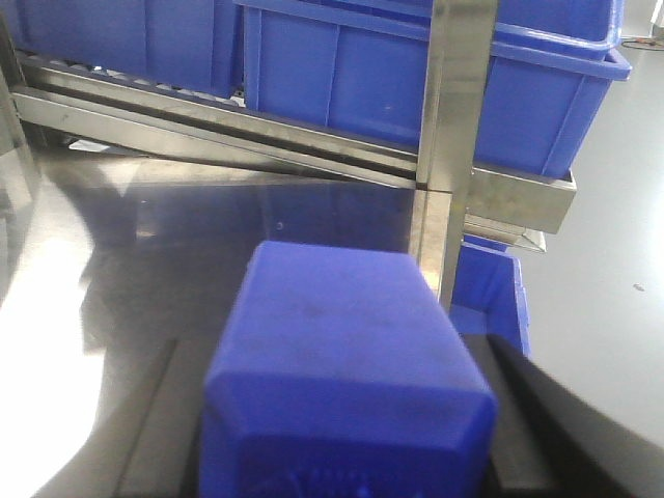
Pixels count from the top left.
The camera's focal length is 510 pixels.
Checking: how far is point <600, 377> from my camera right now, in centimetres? 126.5
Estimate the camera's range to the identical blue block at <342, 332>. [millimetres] 86
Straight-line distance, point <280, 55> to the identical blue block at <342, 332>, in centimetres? 62.4
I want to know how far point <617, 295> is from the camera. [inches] 59.7
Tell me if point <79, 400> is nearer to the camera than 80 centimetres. Yes
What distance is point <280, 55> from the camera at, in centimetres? 65.8
